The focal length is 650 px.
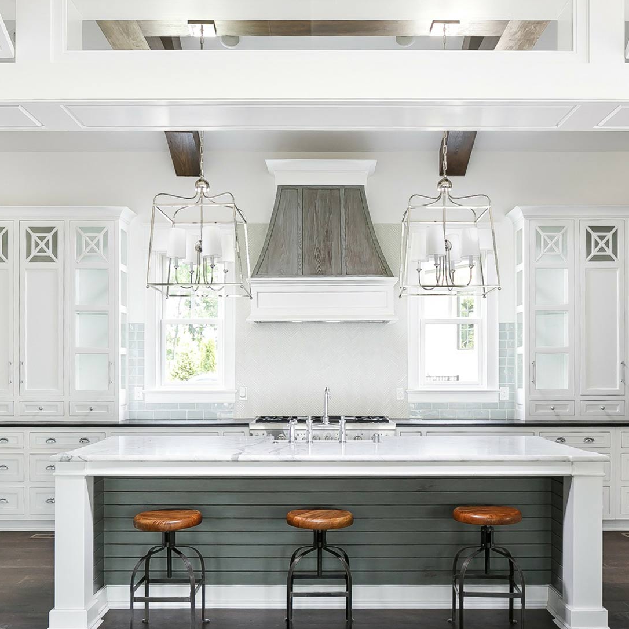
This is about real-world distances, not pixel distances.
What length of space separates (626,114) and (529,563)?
274cm

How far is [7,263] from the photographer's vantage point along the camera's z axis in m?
5.64

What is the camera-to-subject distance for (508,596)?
10.9 ft

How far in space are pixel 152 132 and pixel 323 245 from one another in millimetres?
1870

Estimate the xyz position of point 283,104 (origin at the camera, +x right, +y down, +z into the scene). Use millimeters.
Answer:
(-94, -634, 1963)

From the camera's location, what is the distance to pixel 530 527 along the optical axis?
3.81 m

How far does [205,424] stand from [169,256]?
86.8 inches

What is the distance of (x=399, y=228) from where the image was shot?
6.07 metres

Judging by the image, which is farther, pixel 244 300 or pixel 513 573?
pixel 244 300

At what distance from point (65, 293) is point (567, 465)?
165 inches

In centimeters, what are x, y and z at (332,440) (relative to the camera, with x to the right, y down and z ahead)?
(14, 96, 499)

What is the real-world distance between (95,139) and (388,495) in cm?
416

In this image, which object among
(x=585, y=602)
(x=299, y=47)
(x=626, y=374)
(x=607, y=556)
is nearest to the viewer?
(x=299, y=47)

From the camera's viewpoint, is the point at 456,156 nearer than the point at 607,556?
No

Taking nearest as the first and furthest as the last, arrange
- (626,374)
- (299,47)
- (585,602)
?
(299,47) → (585,602) → (626,374)

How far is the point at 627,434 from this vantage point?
18.0ft

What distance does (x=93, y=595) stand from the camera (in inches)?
142

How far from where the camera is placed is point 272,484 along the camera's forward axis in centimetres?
381

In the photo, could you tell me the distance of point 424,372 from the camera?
614 centimetres

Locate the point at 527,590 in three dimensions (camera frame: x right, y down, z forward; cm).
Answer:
(123, 160, 378)

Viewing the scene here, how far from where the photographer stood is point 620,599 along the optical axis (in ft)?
12.9

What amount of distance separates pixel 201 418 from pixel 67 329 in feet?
4.64
